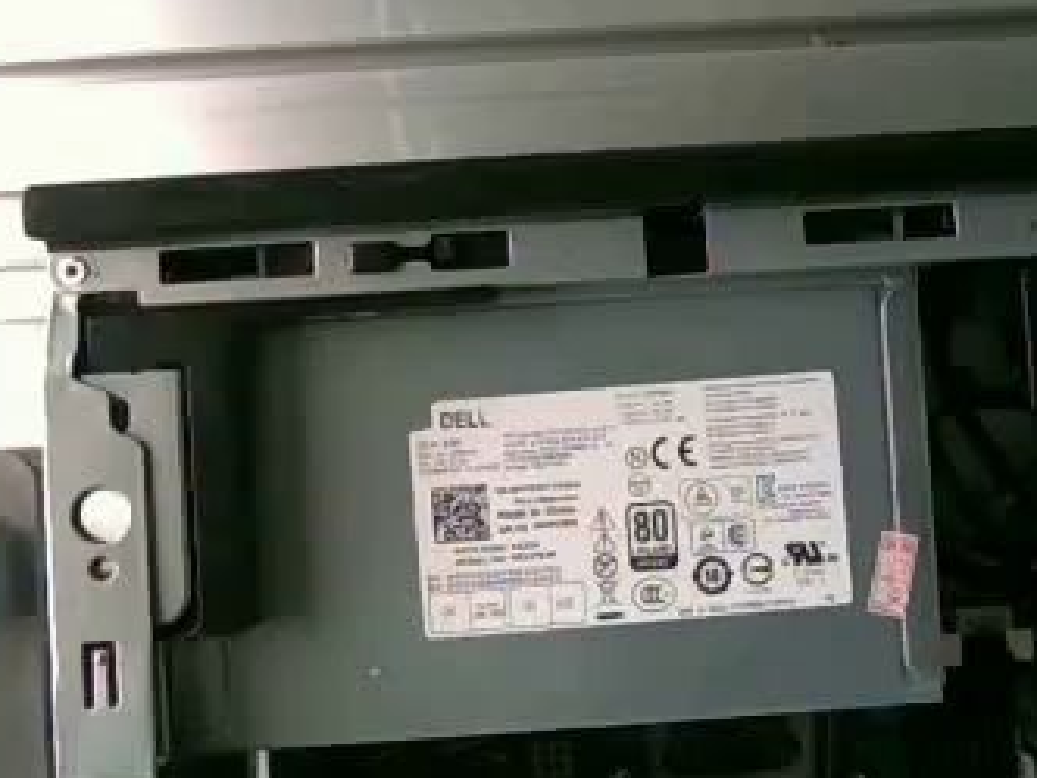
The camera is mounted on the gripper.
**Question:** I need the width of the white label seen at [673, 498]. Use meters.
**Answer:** 0.042 m

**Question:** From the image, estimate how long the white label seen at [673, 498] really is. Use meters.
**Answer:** 0.078 m

